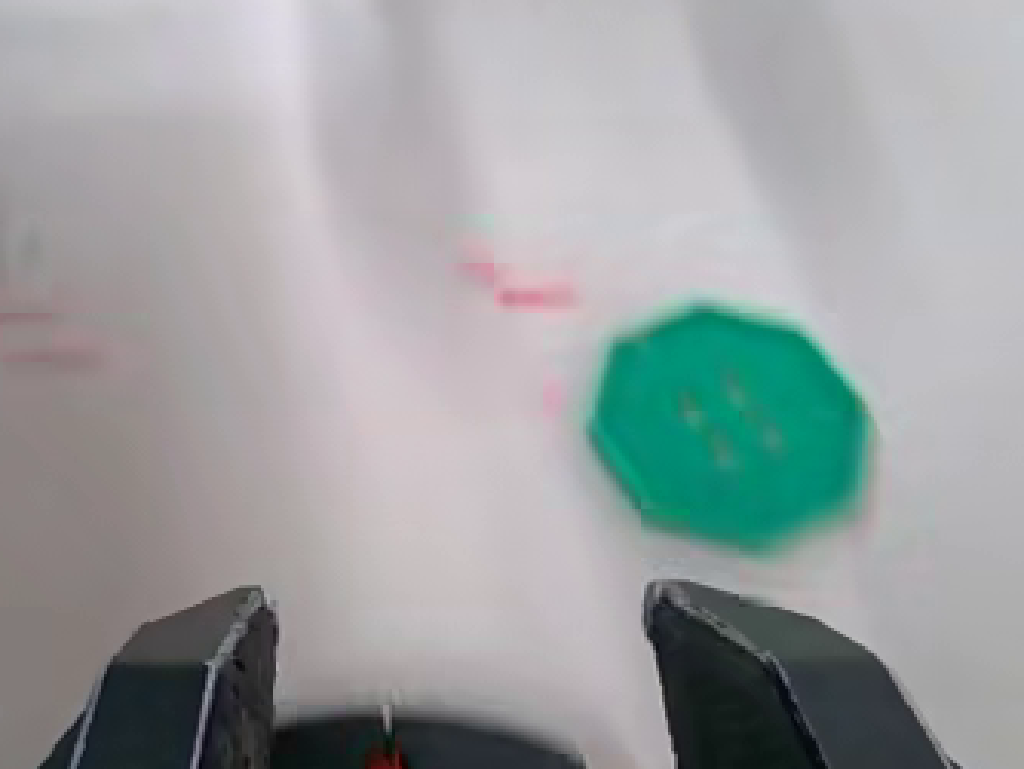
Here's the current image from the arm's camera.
1. Before I pick it up, is the green octagonal disc wider than 1 in? Return a boolean.
True
